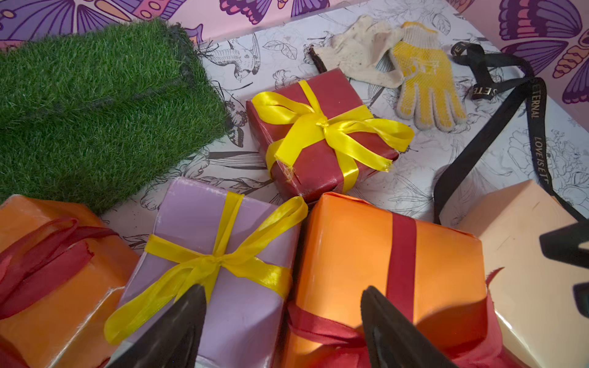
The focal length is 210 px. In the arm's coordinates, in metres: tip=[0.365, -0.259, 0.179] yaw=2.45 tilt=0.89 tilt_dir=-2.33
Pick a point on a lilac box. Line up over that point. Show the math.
Lilac box: pixel (197, 216)
Spot straight below the gripper: (275, 288)
Error right in the image ≈ -0.073 m
Error up in the image ≈ 0.057 m
Image right, in the arm's axes = (cos(yaw), sin(yaw)) = (cos(2.45), sin(2.45)) = (-0.770, 0.638)
Image up, in the arm's axes = (-sin(yaw), cos(yaw)) = (-0.638, -0.770)
Move = error right · image right + error up · image up = -0.073 · (-0.770, 0.638) + 0.057 · (-0.638, -0.770) = (0.020, -0.090) m
New position = tip + move = (0.365, -0.259) + (0.020, -0.090) = (0.385, -0.349) m
Distance to move = √(0.020² + (-0.090)²) = 0.092 m
Lined up already (within 0.02 m)? 0.092 ≥ 0.02, so no
